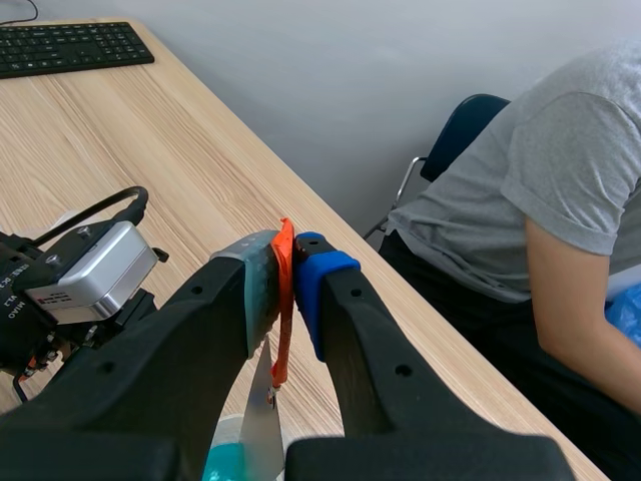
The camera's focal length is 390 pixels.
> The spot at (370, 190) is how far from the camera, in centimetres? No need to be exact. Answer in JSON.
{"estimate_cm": 112}
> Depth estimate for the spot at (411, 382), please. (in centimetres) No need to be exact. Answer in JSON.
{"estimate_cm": 6}
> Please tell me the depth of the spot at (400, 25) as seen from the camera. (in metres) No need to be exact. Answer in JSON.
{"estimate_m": 0.78}
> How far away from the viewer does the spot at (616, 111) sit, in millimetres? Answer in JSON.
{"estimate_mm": 464}
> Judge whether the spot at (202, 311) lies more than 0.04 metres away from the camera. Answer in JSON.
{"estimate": true}
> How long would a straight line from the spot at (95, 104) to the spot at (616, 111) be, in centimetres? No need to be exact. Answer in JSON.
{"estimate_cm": 71}
